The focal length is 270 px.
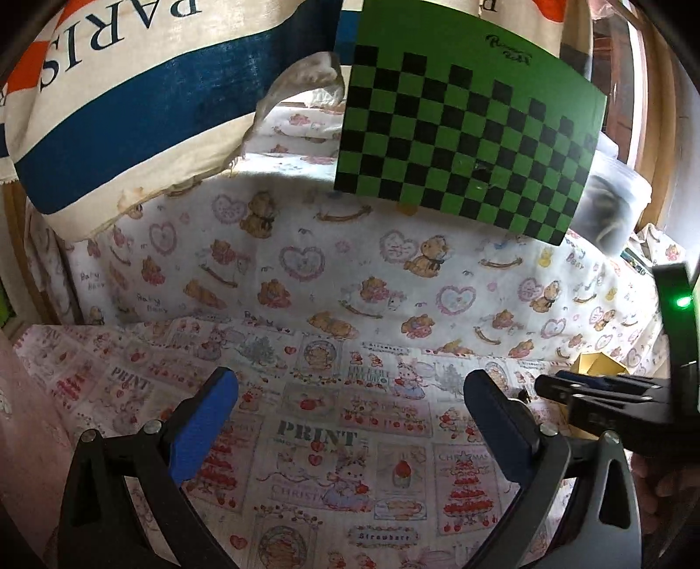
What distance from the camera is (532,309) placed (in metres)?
0.215

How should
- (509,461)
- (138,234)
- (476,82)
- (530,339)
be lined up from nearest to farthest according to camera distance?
(509,461) → (476,82) → (138,234) → (530,339)

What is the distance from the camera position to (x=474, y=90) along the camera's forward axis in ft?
0.345

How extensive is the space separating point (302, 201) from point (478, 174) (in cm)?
11.8

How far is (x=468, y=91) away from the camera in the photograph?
10.6cm

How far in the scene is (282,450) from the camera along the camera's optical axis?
0.150 metres

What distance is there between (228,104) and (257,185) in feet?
0.219

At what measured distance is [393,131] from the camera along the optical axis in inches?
5.03

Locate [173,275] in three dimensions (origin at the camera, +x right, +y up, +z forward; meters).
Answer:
(-0.167, 0.016, 0.219)

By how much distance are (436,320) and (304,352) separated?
0.121 m

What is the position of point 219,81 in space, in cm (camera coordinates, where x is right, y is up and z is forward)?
(-8.7, 14.2, 12.4)

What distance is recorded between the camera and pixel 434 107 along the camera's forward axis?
0.379 feet

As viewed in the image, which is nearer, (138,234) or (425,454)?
(425,454)

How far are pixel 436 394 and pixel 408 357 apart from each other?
0.045 m

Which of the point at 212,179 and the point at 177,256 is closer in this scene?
the point at 212,179

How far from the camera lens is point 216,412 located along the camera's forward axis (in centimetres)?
8.2

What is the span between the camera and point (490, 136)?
0.395ft

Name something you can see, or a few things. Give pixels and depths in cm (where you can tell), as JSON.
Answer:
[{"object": "small green indicator light", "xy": [682, 301]}, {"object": "bear-print cloth", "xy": [350, 245], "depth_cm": 19.6}, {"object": "green checkerboard", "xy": [463, 131], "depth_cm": 12.2}]
